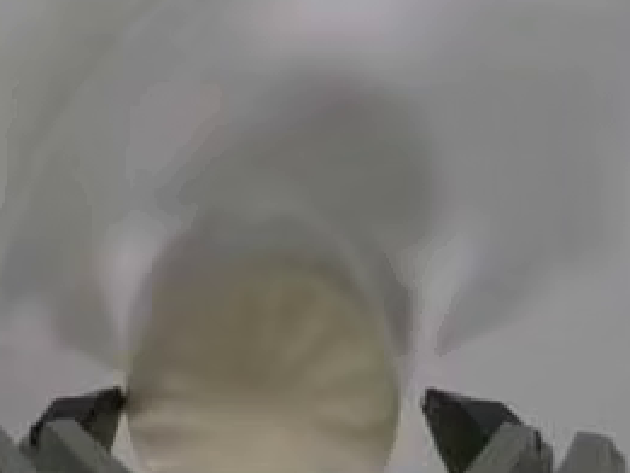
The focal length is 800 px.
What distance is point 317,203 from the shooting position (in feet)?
0.83

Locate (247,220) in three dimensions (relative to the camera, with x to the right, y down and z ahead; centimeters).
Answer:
(-2.2, -0.5, 24.9)

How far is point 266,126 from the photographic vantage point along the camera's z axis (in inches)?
9.75

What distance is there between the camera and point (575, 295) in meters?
0.27

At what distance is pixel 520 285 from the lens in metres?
0.26

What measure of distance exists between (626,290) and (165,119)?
0.16 metres

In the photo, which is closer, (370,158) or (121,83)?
(121,83)

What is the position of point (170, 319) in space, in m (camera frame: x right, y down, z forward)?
(-0.042, 0.024, 0.231)

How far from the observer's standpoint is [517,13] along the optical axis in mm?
256

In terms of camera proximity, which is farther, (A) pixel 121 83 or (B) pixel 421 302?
(B) pixel 421 302

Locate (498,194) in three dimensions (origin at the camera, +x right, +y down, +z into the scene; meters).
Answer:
(0.058, -0.014, 0.262)

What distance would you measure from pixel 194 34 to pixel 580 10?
0.399 feet

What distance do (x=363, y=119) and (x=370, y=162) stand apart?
1.4 centimetres

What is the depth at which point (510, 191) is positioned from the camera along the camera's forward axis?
263 mm

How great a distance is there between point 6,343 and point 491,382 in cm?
15.1

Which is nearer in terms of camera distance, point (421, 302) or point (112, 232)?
point (112, 232)

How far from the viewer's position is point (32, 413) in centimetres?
23.0

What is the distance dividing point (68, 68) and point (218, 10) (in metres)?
0.06

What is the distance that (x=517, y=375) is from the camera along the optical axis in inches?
10.36

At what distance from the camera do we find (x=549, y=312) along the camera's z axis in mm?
265

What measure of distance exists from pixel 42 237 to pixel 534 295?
155 millimetres
